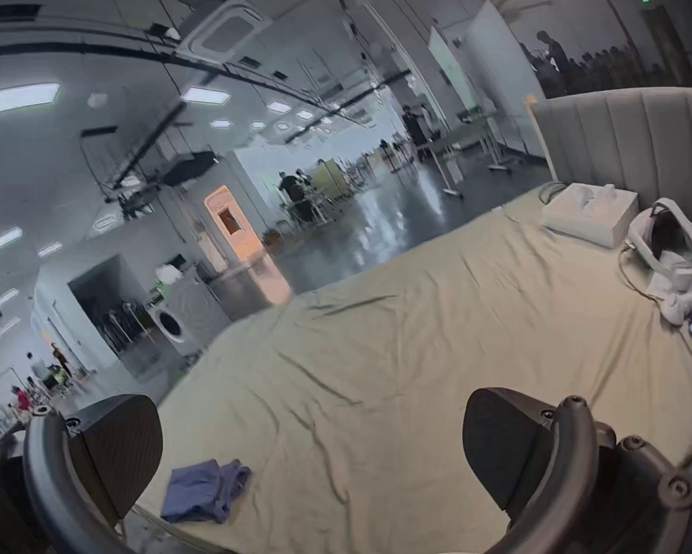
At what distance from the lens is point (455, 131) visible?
2.795 meters

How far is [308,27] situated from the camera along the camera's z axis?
503.9 centimetres

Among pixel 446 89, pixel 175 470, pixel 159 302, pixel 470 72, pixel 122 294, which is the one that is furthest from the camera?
pixel 122 294

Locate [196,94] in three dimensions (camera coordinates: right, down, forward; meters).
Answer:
(-2.429, -3.105, 3.411)

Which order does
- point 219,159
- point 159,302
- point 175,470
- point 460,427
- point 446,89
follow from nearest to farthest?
point 460,427 < point 175,470 < point 159,302 < point 446,89 < point 219,159

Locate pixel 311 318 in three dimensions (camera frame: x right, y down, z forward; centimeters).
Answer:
(-13.9, 17.0, 110.0)

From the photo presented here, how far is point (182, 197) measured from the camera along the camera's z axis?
695.5 cm

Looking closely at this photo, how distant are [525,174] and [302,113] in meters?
6.382

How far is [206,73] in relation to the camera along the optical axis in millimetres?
3590

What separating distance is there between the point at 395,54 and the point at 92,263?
947.6cm

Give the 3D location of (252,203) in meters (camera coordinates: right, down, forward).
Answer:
(-2.579, -2.058, 7.110)

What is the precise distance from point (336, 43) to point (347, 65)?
769 mm

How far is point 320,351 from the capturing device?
84.8cm

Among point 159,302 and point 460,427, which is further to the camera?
point 159,302

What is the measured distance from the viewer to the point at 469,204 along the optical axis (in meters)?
2.690

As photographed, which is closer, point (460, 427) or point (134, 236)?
point (460, 427)

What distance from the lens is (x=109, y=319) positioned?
201.37 inches

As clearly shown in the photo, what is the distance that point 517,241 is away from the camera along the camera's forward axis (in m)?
0.798

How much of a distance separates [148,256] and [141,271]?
0.510 metres

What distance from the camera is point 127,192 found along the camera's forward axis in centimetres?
552.4

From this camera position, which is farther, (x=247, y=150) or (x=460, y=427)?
(x=247, y=150)

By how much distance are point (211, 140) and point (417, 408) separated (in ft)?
27.269

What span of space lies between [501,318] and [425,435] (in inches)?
12.81
